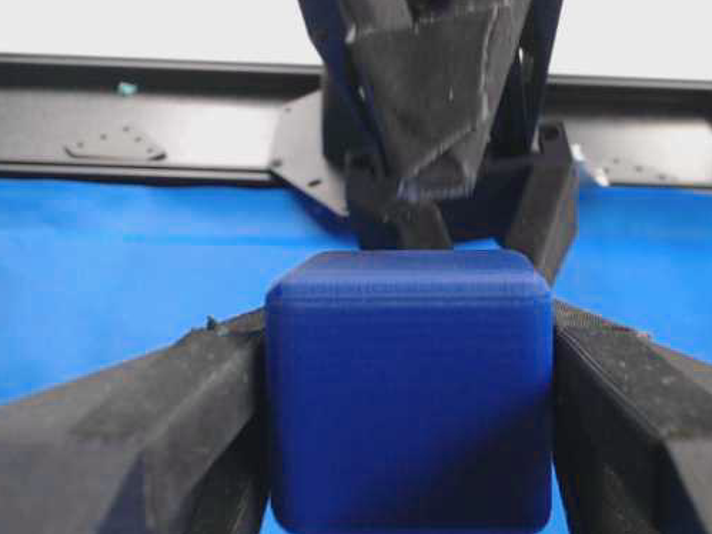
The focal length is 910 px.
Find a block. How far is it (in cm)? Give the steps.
Position in the image: (408, 407)
Endpoints: (266, 394), (551, 392)
Apparent span = √((551 - 266)² + (394 - 392)²) = 285 px
Physical span ≈ 4.6 cm
Distance = focal length · physical span / apparent span = 910 · 4.6 / 285 = 14.7 cm
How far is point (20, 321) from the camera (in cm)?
56.1
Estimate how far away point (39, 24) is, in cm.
87.1
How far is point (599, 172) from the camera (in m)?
0.677
